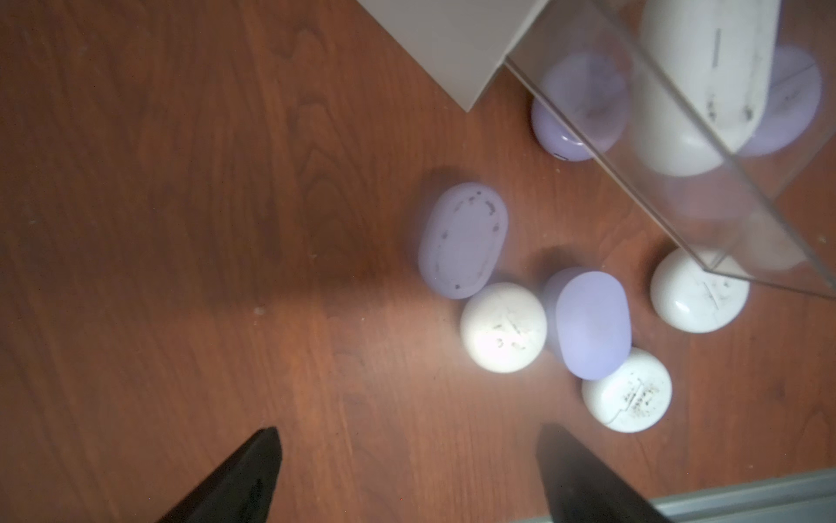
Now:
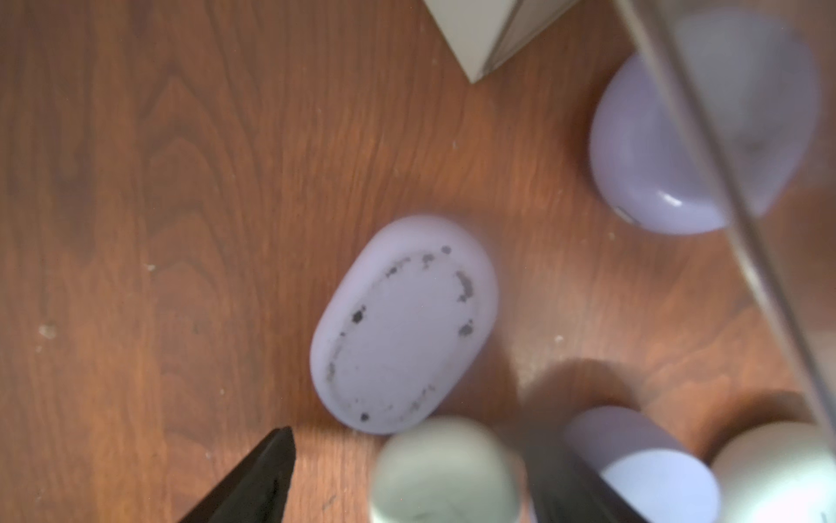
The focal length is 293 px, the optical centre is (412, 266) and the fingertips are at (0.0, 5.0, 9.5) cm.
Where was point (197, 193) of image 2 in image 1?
[333, 207]
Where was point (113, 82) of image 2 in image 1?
[283, 161]
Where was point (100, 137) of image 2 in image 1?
[279, 192]
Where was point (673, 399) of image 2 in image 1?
[618, 252]
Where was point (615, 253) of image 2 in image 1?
[562, 179]
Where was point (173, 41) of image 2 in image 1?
[311, 132]
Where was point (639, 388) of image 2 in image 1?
[597, 251]
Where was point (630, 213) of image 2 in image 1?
[563, 156]
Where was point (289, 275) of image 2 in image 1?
[390, 240]
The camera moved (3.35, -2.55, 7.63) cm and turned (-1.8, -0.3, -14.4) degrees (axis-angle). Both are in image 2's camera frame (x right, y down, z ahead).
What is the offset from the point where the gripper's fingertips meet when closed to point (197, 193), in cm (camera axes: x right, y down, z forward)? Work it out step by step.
In image 1: (333, 207)
Lens distortion: small
Corrected for the turn = (333, 207) rotated by (1.8, 0.3, 14.4) degrees = (352, 180)
Shift in x = 352 − 197 = 155 px
Pixels from centre = 352 − 412 = -60 px
Depth = (focal length × move right − pixels from centre × move ahead) ÷ shift = (293 × 3.35 − (-60) × 7.63) ÷ 155 = (981.55 − (-457.8)) ÷ 155 = 1439.35 ÷ 155 = 9.3 cm
Right of the camera = (x − centre x) × depth ÷ focal length = (197 − 412) × 9.3 ÷ 293 = -6.8 cm
Down from the camera = (y − centre y) × depth ÷ focal length = (193 − 266) × 9.3 ÷ 293 = -2.3 cm
Offset = (right, down, depth) − fingertips = (-6.8, -2.3, 9.3) − (0.0, 5.0, 9.5) = (-6.8, -7.3, -0.2) cm
Between the fingers? no
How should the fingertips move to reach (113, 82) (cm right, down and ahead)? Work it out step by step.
In image 1: (283, 161)
Lens distortion: small
Corrected for the turn = (283, 161) rotated by (1.8, 0.3, 14.4) degrees = (315, 122)
Shift in x = 315 − 113 = 202 px
Pixels from centre = 315 − 412 = -97 px
Depth = (focal length × move right − pixels from centre × move ahead) ÷ shift = (293 × 3.35 − (-97) × 7.63) ÷ 202 = (981.55 − (-740.11)) ÷ 202 = 1721.66 ÷ 202 = 8.5 cm
Right of the camera ≈ -8.7 cm
Down from the camera ≈ -5.0 cm
Offset = (right, down, depth) − fingertips = (-8.7, -5.0, 8.5) − (0.0, 5.0, 9.5) = (-8.7, -10.0, -1.0) cm
Between the fingers? no
